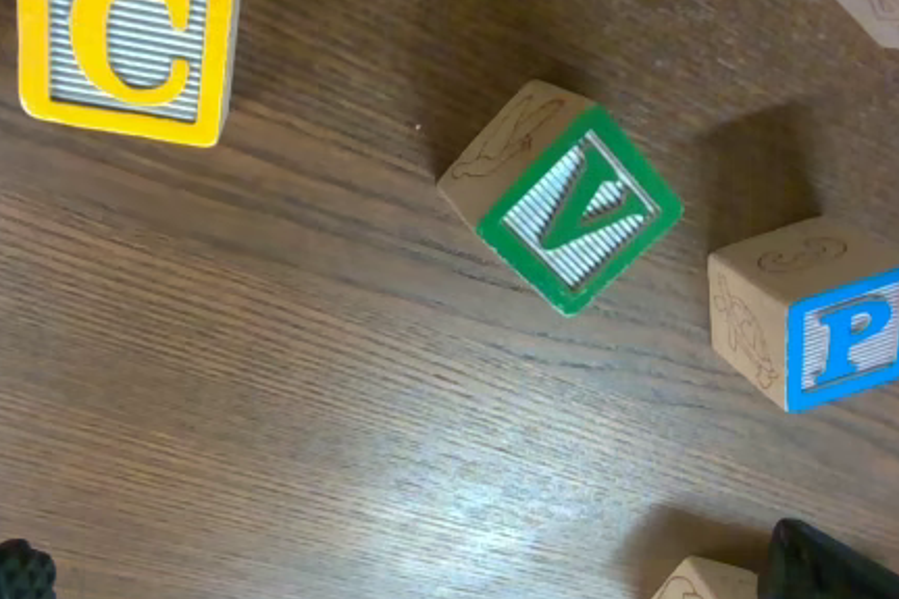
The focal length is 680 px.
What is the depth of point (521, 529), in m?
0.201
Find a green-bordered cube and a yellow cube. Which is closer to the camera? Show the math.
Green-bordered cube: pixel (567, 202), depth ~ 12.2 cm
Yellow cube: pixel (127, 21), depth ~ 10.0 cm
Compare the depths: 10.0 < 12.2
Answer: yellow cube
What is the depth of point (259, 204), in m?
0.145
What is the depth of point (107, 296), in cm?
15.0
